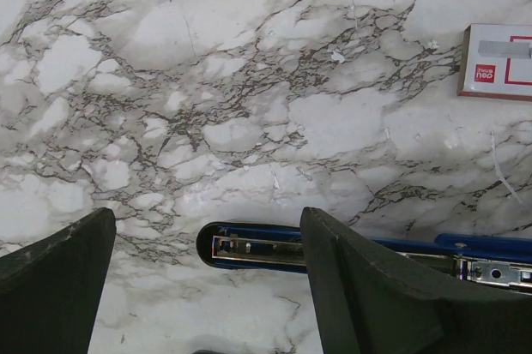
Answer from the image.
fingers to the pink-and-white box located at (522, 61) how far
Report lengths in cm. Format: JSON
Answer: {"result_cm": 19}
